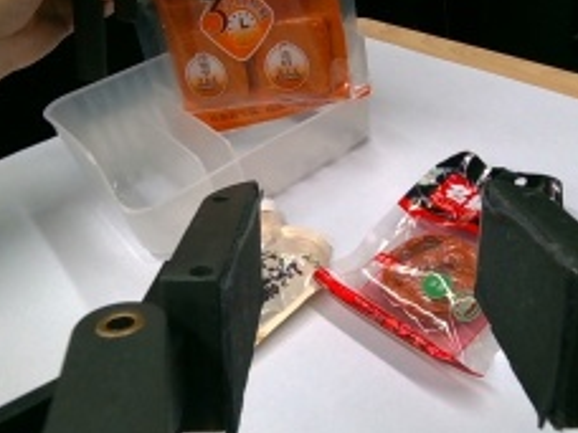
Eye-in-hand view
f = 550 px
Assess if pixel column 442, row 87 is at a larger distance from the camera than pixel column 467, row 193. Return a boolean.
True

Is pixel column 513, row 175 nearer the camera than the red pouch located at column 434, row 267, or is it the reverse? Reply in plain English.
Looking at pixel column 513, row 175 and the red pouch located at column 434, row 267, the camera sits closer to the red pouch located at column 434, row 267.

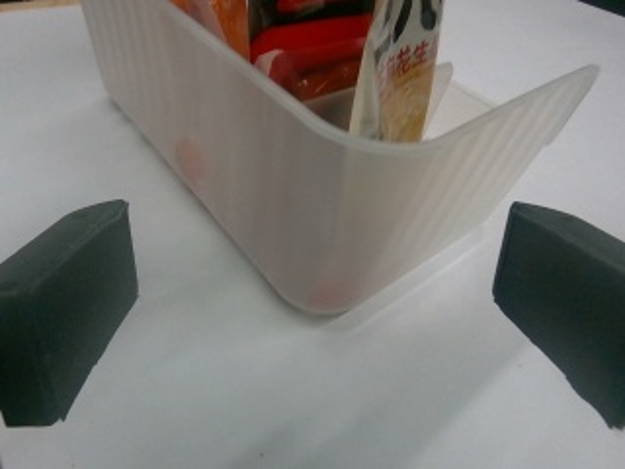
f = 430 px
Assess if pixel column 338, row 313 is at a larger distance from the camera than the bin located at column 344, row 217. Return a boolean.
True

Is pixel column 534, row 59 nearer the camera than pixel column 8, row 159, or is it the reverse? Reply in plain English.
Looking at pixel column 534, row 59 and pixel column 8, row 159, the camera sits closer to pixel column 8, row 159.

